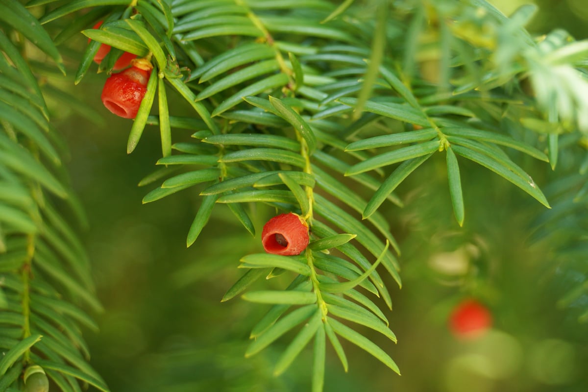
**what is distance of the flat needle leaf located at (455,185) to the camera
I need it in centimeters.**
17 centimeters.

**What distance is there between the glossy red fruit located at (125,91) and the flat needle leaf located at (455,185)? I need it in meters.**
0.08 meters.

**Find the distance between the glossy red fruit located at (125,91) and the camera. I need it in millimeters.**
168 millimeters.

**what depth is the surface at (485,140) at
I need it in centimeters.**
17 centimeters.

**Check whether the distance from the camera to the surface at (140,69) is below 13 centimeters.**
No.

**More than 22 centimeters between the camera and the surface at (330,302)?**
No.

